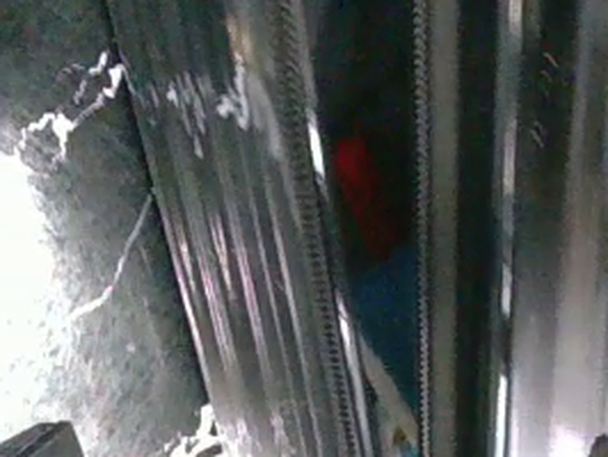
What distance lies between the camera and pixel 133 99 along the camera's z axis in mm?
251

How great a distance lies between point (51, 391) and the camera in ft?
0.87

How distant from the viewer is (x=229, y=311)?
22.6cm

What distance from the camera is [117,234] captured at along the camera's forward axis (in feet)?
0.86

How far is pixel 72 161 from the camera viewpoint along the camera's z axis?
25.1cm

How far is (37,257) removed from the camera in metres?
0.25

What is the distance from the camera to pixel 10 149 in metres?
0.24

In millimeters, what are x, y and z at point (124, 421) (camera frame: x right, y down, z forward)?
(-57, 61, 280)

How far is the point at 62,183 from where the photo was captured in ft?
0.82

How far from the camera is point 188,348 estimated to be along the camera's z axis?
0.937 ft
